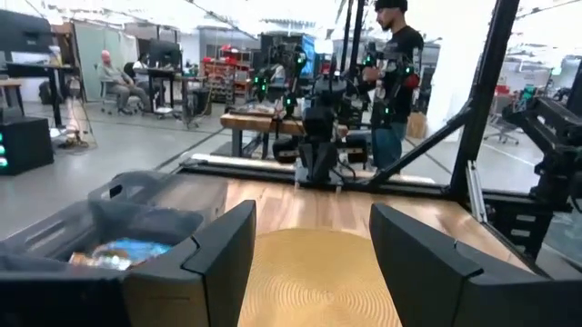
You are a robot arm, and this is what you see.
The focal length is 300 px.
1. how much up/down does the arm need to go, in the gripper frame, to face the blue wrapper seen at <127, 250> straight on
0.181 m down.
2. How far is the blue wrapper seen at <127, 250> laterally from where the fingertips are?
0.229 m left.
